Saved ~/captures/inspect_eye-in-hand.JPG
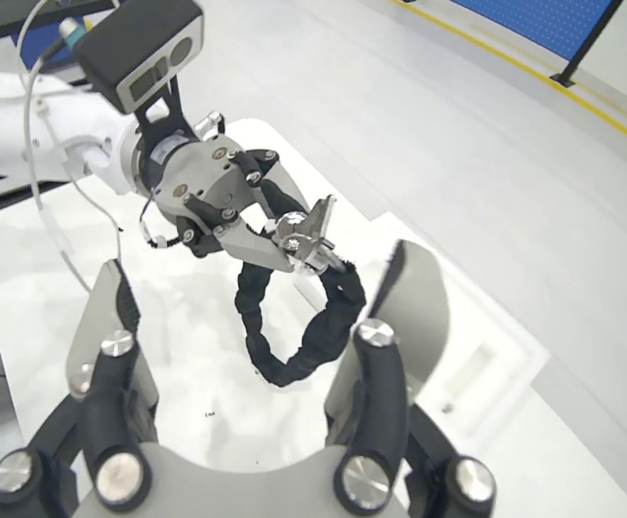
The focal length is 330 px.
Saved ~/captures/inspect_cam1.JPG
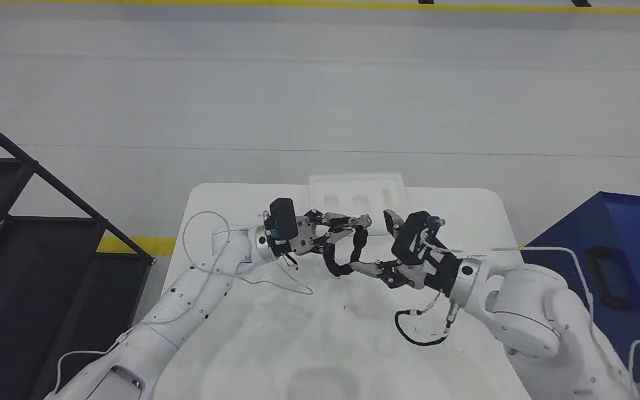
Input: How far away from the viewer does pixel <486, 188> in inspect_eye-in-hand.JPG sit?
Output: 176 centimetres.
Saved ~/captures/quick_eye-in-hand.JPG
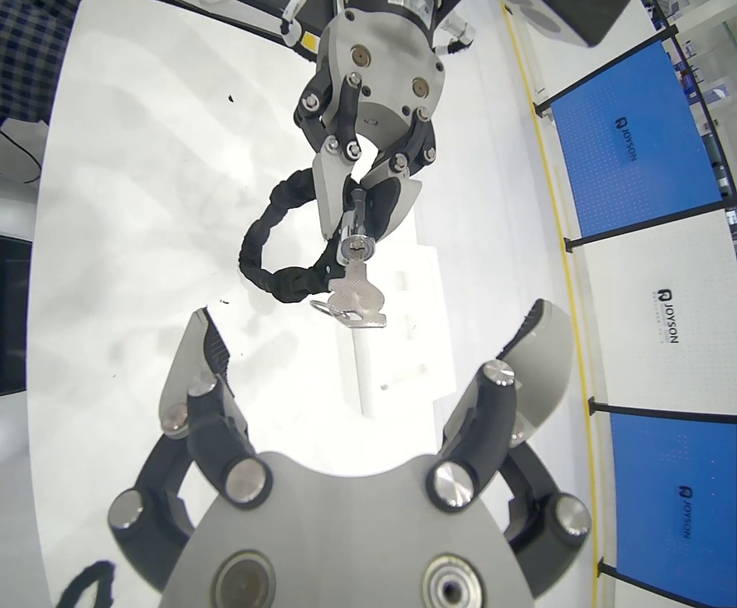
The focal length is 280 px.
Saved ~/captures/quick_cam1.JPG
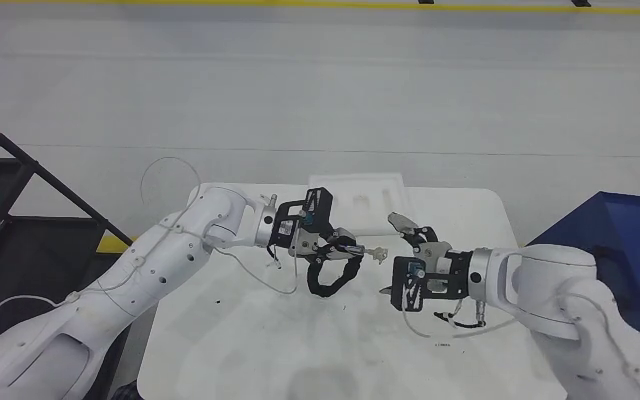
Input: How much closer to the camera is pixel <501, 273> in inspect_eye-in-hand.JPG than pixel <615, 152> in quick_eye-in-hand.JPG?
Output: 90 centimetres.
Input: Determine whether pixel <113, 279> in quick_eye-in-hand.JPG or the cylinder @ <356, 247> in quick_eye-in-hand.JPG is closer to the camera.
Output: The cylinder @ <356, 247> in quick_eye-in-hand.JPG.
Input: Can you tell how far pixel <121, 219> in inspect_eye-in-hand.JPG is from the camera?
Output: 51 centimetres.
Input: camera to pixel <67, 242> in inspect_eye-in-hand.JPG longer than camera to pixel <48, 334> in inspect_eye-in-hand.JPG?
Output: Yes.
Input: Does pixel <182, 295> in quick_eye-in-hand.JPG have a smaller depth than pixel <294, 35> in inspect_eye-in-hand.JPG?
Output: Yes.
